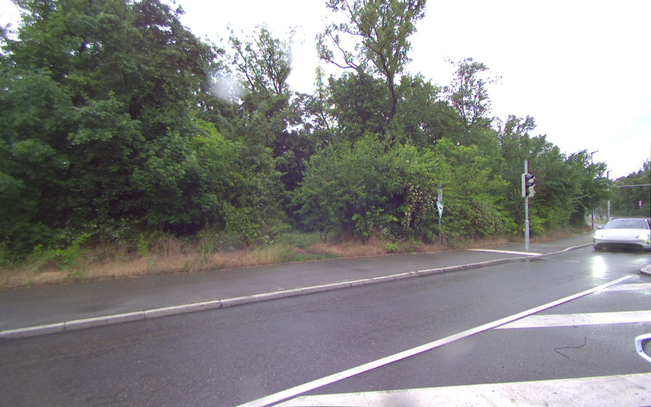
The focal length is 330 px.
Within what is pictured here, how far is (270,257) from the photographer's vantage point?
10916mm

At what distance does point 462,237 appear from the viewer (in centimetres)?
1658

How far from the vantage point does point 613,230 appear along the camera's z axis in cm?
1455

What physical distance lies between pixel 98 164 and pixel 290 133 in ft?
58.8

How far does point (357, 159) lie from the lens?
1432cm

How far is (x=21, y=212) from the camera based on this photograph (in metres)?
9.21

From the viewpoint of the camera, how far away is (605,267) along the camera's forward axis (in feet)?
31.0

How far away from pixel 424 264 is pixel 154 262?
765 cm

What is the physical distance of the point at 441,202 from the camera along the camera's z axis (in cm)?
1567

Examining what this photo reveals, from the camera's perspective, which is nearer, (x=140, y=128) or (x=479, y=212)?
(x=140, y=128)

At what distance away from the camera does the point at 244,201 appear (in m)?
12.4

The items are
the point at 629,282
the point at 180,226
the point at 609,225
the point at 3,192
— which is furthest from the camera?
the point at 609,225

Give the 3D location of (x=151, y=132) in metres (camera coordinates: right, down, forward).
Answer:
(-5.65, -2.27, 10.70)

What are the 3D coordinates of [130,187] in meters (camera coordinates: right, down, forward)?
(-6.01, -0.56, 10.18)

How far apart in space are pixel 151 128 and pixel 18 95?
316 cm

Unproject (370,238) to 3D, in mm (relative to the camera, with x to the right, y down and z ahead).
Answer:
(1761, 1300, 13841)

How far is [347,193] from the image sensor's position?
1385 centimetres

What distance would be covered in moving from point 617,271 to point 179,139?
517 inches

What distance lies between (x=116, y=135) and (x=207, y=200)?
3.07 metres

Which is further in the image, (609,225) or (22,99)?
(609,225)

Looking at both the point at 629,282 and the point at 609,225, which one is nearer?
the point at 629,282

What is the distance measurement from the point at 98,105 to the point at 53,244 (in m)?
4.13

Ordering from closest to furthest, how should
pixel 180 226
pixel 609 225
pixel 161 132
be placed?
pixel 161 132 → pixel 180 226 → pixel 609 225
